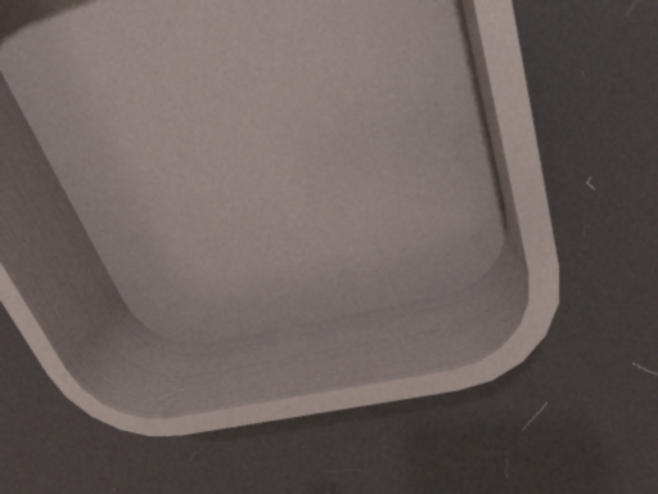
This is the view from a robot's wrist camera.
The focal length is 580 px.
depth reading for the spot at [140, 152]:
19 cm
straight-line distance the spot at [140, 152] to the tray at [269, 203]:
4 cm
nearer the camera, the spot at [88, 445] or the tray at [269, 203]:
the tray at [269, 203]
